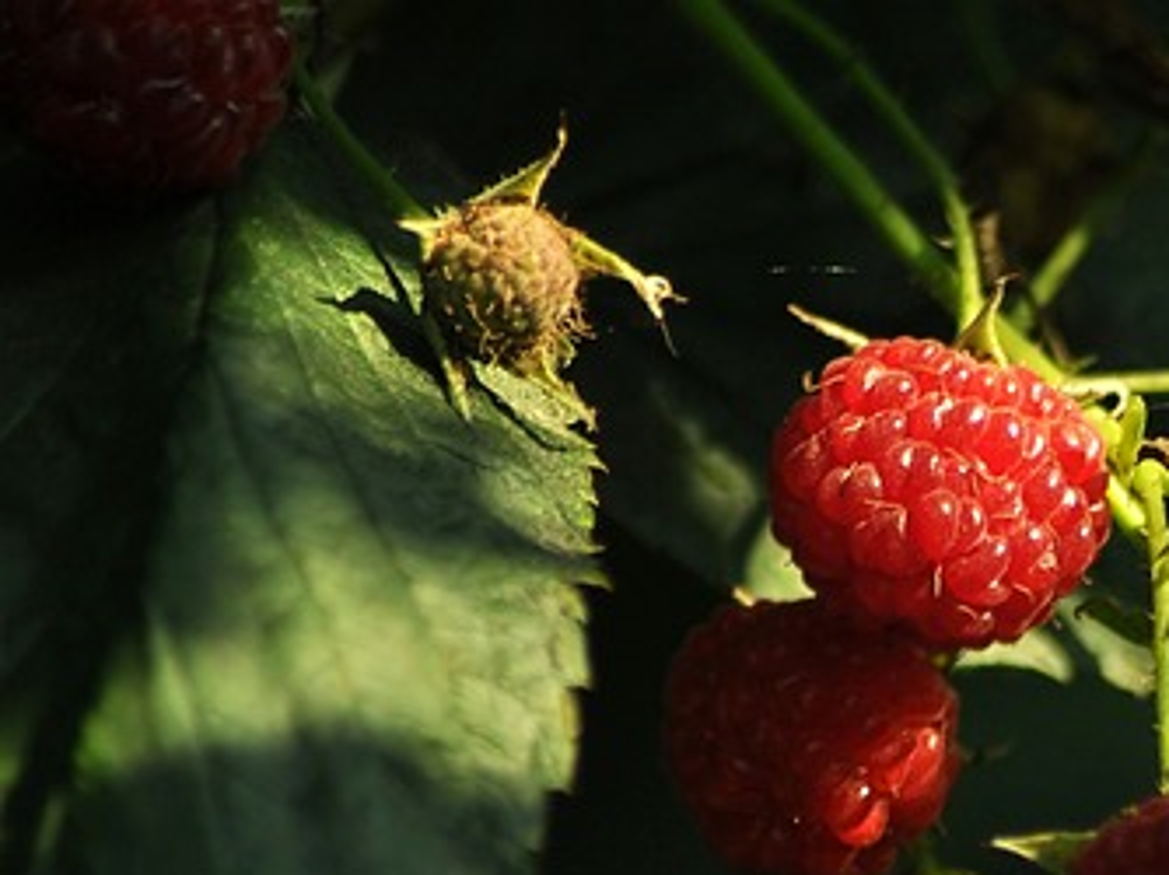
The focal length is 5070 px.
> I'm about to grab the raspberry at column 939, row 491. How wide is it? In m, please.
I'd put it at 0.018 m.
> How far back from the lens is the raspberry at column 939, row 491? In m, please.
Maybe 0.272 m.
